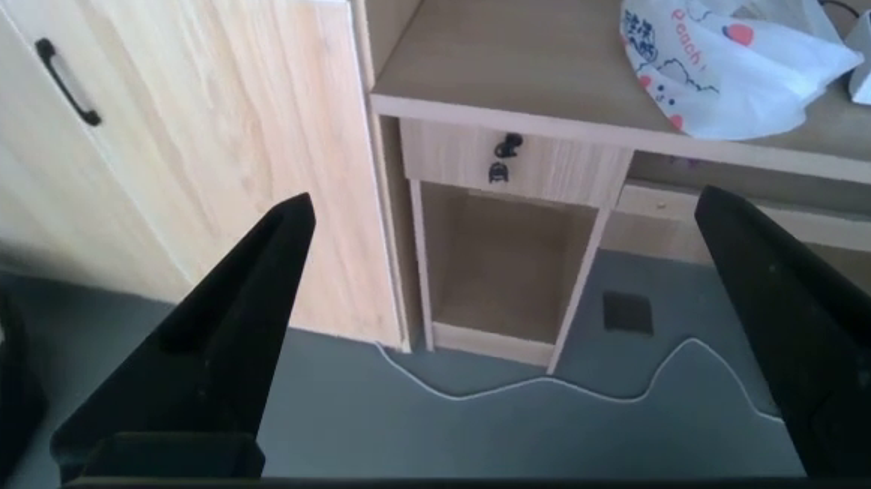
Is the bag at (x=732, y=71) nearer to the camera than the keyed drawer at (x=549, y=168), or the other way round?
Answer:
the bag
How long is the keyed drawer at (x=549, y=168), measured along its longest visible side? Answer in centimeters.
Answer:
~27.7 cm
